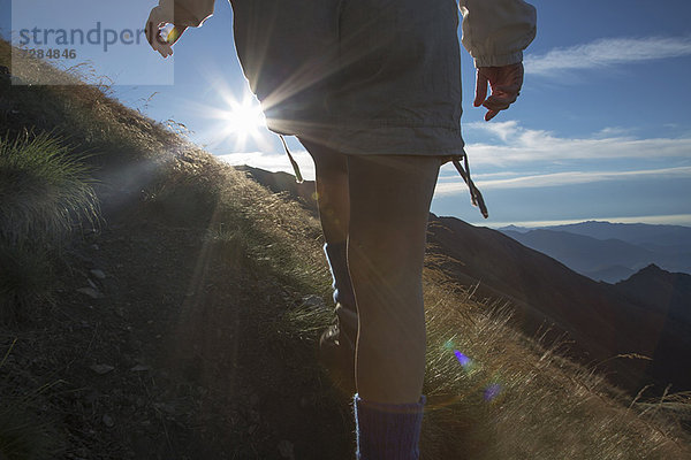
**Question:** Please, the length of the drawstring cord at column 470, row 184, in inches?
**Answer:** 4.1 inches

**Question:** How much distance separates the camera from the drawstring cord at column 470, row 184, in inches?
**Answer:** 29.5 inches

